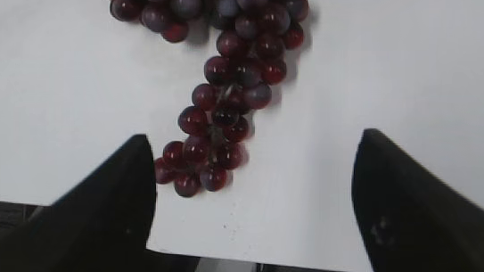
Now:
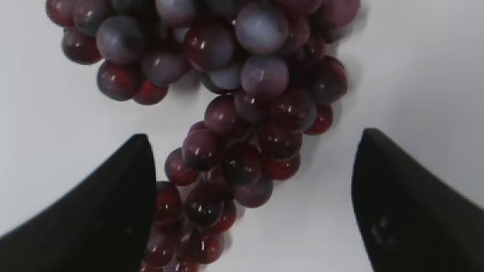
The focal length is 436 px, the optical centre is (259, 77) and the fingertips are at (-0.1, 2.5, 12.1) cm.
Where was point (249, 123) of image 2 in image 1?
[247, 40]
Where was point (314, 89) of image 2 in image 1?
[286, 5]
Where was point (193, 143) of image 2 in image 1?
[211, 64]
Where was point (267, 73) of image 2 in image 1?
out of view
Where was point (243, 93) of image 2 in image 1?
[240, 17]
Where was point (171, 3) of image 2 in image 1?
out of view
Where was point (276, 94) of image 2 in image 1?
[262, 6]
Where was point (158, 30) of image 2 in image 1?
out of view
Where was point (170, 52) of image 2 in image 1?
out of view
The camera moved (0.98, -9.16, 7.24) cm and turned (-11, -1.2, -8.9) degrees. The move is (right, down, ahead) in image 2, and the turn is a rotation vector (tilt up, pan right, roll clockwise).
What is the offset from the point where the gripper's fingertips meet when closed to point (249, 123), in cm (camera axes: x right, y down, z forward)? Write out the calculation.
Same point in image 1: (247, 40)
Lens distortion: small
Corrected for the turn = (247, 40) rotated by (11, 1.2, 8.9) degrees = (269, -47)
Disparity in y = -47 − 123 = -170 px
Pixels from centre = -47 − 77 = -124 px
Depth = (focal length × move down − pixels from centre × move ahead) / disparity = (436 × (-9.16) − (-124) × 7.24) / (-170) = (-3993.76 − (-897.76)) / (-170) = -3096 / (-170) = 18.2 cm
Right of the camera = (x − centre x) × depth / focal length = (249 − 259) × 18.2 / 436 = -0.4 cm
Down from the camera = (y − centre y) × depth / focal length = (123 − 77) × 18.2 / 436 = 1.9 cm
Offset = (right, down, depth) − fingertips = (-0.4, 1.9, 18.2) − (-0.1, 2.5, 12.1) = (-0.3, -0.6, 6.1) cm
Is that point where the fingertips would close? no
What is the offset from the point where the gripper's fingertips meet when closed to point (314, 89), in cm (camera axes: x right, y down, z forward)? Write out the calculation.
Same point in image 1: (286, 5)
Lens distortion: small
Corrected for the turn = (286, 5) rotated by (11, 1.2, 8.9) degrees = (315, -79)
Disparity in y = -79 − 89 = -168 px
Pixels from centre = -79 − 77 = -156 px
Depth = (focal length × move down − pixels from centre × move ahead) / disparity = (436 × (-9.16) − (-156) × 7.24) / (-168) = (-3993.76 − (-1129.44)) / (-168) = -2864.32 / (-168) = 17.0 cm
Right of the camera = (x − centre x) × depth / focal length = (314 − 259) × 17.0 / 436 = 2.1 cm
Down from the camera = (y − centre y) × depth / focal length = (89 − 77) × 17.0 / 436 = 0.5 cm
Offset = (right, down, depth) − fingertips = (2.1, 0.5, 17.0) − (-0.1, 2.5, 12.1) = (2.2, -2.0, 4.9) cm
Is that point where the fingertips would close? no
